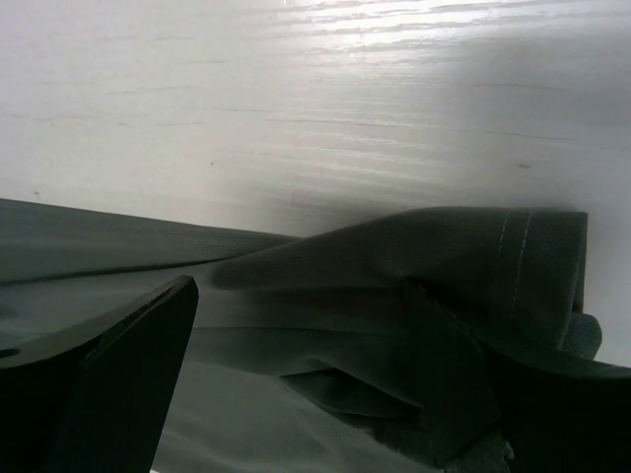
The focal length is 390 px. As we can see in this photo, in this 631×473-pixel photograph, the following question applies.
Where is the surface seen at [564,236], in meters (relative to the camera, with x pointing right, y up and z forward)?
(0.073, 0.002, 0.112)

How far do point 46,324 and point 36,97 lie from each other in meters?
0.14

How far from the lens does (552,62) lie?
0.10m

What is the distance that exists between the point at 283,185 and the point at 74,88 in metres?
0.10

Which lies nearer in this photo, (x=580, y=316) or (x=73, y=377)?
(x=73, y=377)

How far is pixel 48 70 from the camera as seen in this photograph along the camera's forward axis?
166 millimetres

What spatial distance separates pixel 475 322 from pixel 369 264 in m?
0.05

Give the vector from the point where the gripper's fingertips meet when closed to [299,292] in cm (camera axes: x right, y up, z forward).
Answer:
(-0.1, -0.4, 1.1)

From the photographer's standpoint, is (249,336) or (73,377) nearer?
(73,377)

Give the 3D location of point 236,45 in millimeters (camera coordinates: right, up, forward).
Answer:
(-28, 68, 133)

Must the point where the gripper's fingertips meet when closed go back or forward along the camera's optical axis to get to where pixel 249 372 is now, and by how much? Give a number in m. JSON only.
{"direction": "forward", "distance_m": 0.037}

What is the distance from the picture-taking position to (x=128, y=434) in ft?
0.32

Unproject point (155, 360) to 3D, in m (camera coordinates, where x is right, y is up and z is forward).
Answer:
(-0.047, -0.034, 0.112)

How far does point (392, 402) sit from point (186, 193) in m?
0.12

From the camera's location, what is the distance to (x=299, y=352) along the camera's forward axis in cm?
16.9

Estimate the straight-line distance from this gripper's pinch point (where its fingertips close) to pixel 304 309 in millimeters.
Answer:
18

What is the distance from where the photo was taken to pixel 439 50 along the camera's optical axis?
112 millimetres

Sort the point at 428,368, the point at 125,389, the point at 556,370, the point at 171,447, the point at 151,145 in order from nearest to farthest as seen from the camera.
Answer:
the point at 556,370, the point at 125,389, the point at 428,368, the point at 151,145, the point at 171,447

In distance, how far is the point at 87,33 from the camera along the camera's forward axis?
0.15m

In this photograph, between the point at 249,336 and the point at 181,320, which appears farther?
the point at 249,336

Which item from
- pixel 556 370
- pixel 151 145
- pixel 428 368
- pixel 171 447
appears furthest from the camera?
pixel 171 447

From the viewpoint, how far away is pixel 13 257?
8.82 inches

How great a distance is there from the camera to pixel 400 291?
145 mm

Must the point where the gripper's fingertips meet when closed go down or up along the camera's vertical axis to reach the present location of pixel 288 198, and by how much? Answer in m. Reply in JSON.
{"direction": "up", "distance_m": 0.034}

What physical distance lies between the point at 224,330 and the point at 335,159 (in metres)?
0.10

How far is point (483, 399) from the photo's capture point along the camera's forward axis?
0.266 feet

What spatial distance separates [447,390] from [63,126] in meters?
0.19
